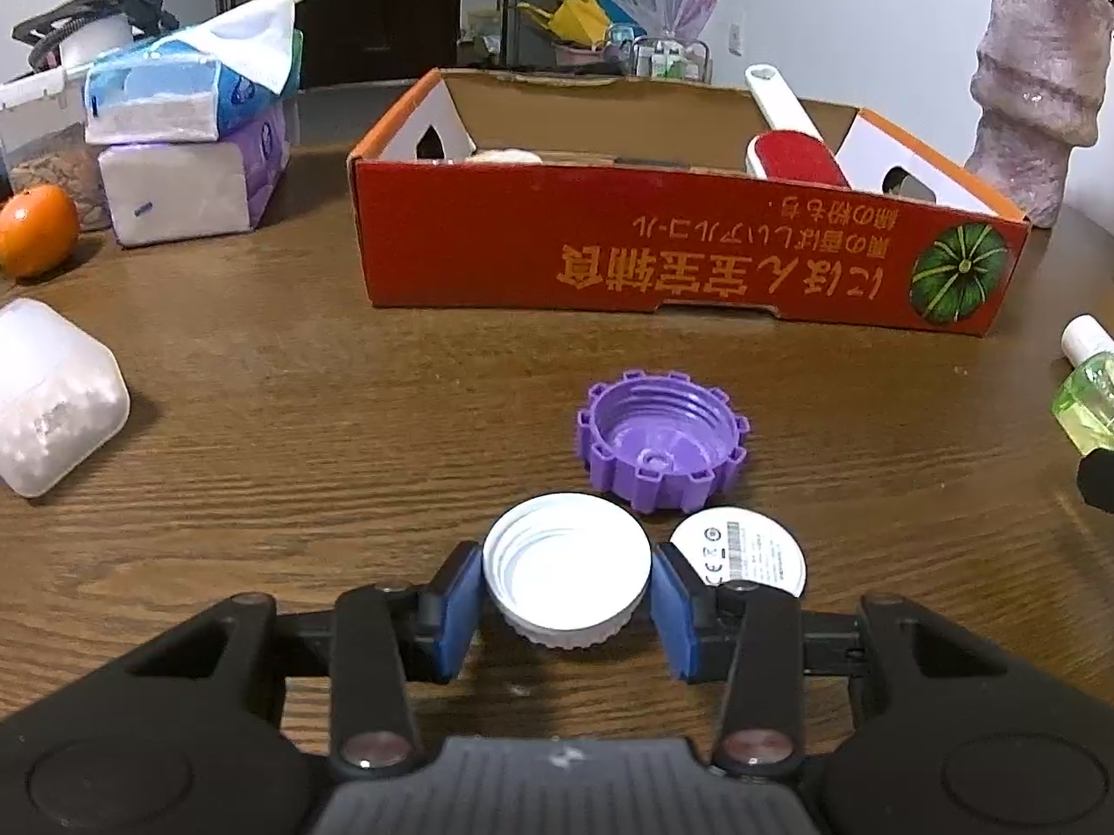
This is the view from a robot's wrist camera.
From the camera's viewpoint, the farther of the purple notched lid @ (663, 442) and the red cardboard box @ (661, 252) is the red cardboard box.
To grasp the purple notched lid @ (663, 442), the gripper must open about 0.052 m.
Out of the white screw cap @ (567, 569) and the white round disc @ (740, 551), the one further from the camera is the white round disc.
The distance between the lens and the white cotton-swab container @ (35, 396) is 0.179 m.
